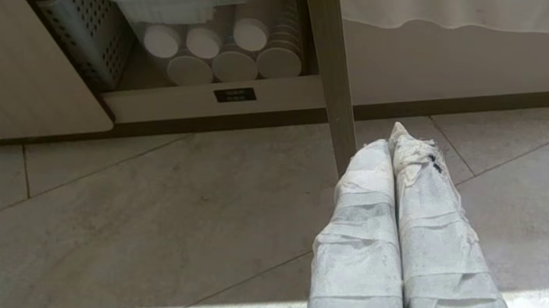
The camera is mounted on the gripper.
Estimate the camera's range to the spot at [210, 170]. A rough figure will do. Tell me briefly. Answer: Close to 38 inches.
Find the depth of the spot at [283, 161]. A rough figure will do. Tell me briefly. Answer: Around 37 inches.
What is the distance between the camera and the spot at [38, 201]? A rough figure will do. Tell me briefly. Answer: Close to 39 inches.
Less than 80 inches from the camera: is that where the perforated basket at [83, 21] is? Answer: yes
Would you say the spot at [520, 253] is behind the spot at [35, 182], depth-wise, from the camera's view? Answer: no
